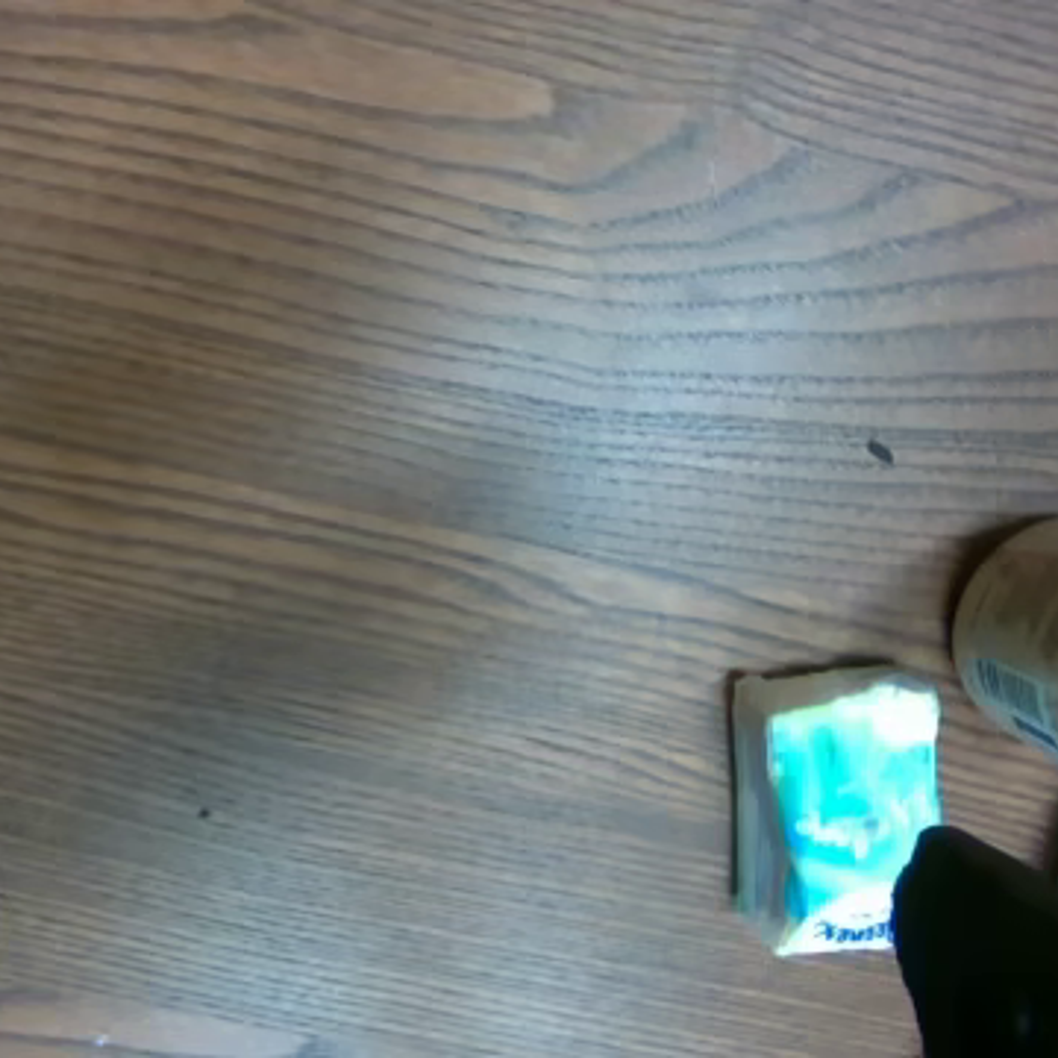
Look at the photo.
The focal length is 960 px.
Query: In standard image coordinates, is the x value of the snack packet located at (833, 730) less than half the image width?
Result: No.
Query: Want the snack packet located at (833, 730) farther from the image centre? Push it from which side, right or left?
Result: Left.
